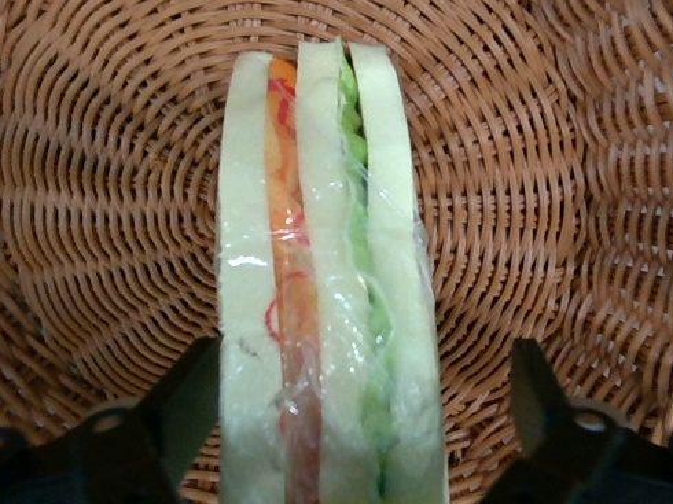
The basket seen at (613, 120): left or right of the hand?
Right
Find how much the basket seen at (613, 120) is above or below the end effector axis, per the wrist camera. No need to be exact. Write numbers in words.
Seven centimetres up
